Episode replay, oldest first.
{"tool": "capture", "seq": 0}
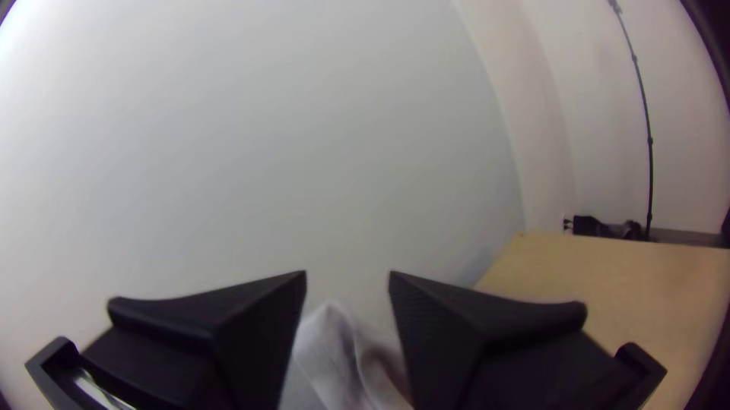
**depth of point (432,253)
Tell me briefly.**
55.4 centimeters.

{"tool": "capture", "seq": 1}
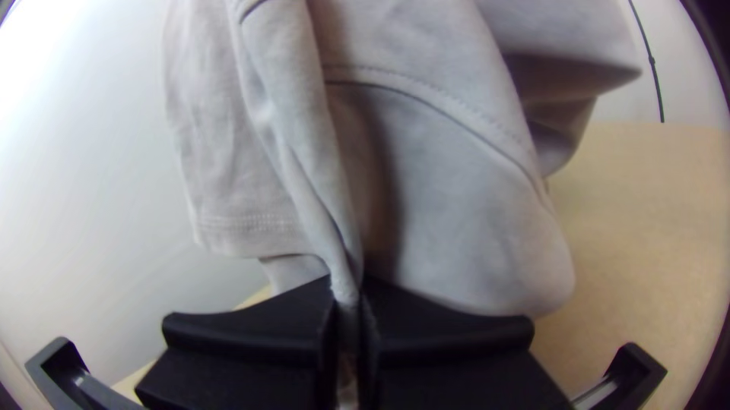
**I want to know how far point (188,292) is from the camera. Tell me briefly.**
I'd say 39.2 centimeters.

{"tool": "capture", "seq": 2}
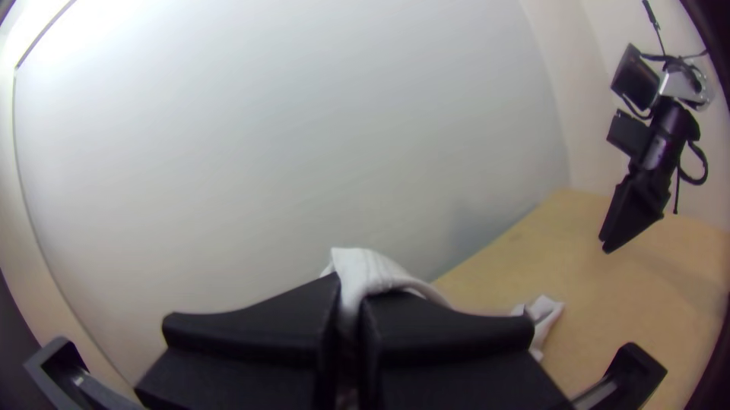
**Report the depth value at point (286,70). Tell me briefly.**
The camera is 48.8 centimeters from point (286,70).

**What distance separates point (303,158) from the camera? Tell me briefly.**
Approximately 53.7 centimeters.

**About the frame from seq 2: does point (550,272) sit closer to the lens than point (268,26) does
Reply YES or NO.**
YES

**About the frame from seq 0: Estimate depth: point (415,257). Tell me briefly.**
It's 52.9 centimeters away.

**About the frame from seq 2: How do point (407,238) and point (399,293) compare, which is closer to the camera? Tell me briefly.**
Point (399,293) is closer to the camera.

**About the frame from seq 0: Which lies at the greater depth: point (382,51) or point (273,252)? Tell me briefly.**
The farther one is point (382,51).

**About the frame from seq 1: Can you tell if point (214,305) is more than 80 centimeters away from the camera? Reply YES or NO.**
NO

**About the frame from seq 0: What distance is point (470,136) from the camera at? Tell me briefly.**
Close to 62.0 centimeters.

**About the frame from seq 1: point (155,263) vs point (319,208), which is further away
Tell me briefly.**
Point (155,263), by depth.

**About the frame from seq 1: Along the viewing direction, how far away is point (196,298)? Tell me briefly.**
I'd say 39.9 centimeters.

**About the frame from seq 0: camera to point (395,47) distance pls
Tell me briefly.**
49.2 centimeters from the camera.

